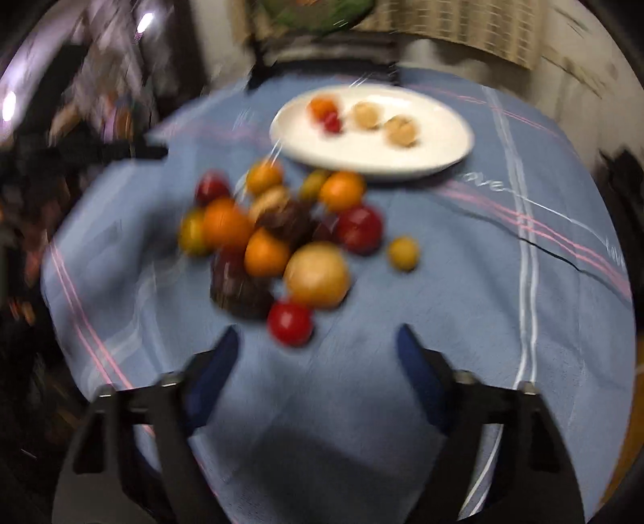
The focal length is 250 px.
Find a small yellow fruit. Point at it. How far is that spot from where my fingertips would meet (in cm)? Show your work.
Where the fingertips would meet: pixel (321, 331), depth ≈ 12.9 cm
Small yellow fruit: pixel (403, 252), depth ≈ 17.2 cm
Forward = object depth − fingertip depth = 17.2 − 12.9 = 4.3 cm
Right of the fingertips ≈ 6.0 cm
Down from the fingertips ≈ -4.5 cm
Straight-line distance = √(forward² + right² + down²) = √(4.3² + 6.0² + (-4.5)²) = 8.6 cm
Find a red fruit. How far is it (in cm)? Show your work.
Pixel: (289, 321)
Opposite edges: (267, 318), (312, 329)
Size in pixels = √((312 − 267)² + (329 − 318)²) = 46 px
Actual size ≈ 2.8 cm
Distance from the camera = focal length × actual size / size in pixels = 250 × 2.8 / 46 = 15.2 cm
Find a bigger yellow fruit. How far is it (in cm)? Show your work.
Pixel: (316, 275)
Opposite edges: (317, 242), (317, 308)
Size in pixels = 308 − 242 = 66 px
Actual size ≈ 4.5 cm
Distance from the camera = focal length × actual size / size in pixels = 250 × 4.5 / 66 = 17.0 cm
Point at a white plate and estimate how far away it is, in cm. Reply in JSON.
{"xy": [446, 139], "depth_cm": 26.3}
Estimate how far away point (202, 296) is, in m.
0.185
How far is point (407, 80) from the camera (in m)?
0.432
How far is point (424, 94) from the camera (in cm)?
37.4
